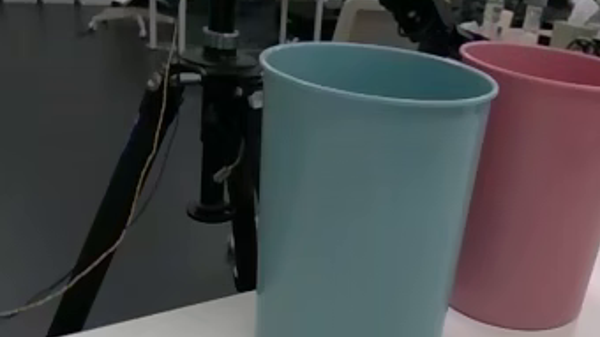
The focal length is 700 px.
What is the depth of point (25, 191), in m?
2.689
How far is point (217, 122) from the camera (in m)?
0.890
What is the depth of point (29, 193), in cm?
269.1
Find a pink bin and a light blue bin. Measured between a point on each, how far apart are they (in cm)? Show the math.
Pink bin: at (555, 150), depth ≈ 53.8 cm
Light blue bin: at (366, 189), depth ≈ 43.1 cm
Gap across the image ≈ 14.5 cm
Depth gap = 53.8 − 43.1 = 10.7 cm
Straight-line distance = √(gap across the image² + depth gap²) = √(14.5² + 10.7²) = 18.0 cm
